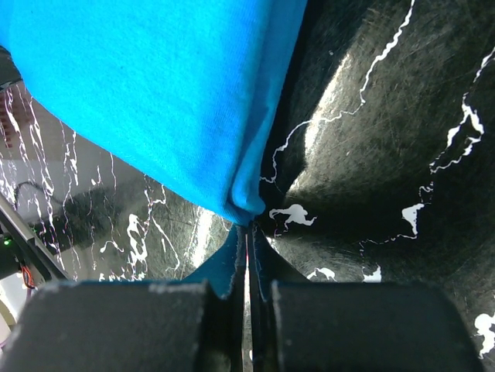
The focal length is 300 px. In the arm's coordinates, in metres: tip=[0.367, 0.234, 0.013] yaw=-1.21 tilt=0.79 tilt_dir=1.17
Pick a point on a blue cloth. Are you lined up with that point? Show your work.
Blue cloth: pixel (168, 83)
Going straight down, the gripper lands at: (254, 224)
Gap right in the image ≈ -0.019 m
Gap up in the image ≈ 0.068 m
Image right, in the arm's axes = (cos(yaw), sin(yaw)) = (cos(-1.21), sin(-1.21)) = (0.353, -0.936)
Image up, in the arm's axes = (-sin(yaw), cos(yaw)) = (0.936, 0.353)
Move = gap right · image right + gap up · image up = -0.019 · (0.353, -0.936) + 0.068 · (0.936, 0.353) = (0.057, 0.042) m
Goal = tip + move = (0.367, 0.234) + (0.057, 0.042) = (0.424, 0.276) m
Length of the move = √(0.057² + 0.042²) = 0.071 m
Lined up (within 0.02 m)? 0.071 ≥ 0.02, so no
